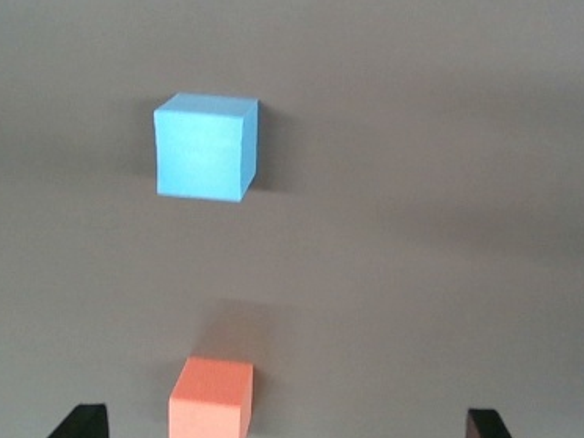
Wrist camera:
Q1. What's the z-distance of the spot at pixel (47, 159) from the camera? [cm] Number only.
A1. 50.0

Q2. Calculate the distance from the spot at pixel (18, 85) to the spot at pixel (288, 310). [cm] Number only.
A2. 28.1

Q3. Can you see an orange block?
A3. yes

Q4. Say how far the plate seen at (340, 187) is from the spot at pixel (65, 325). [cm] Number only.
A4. no plate in view

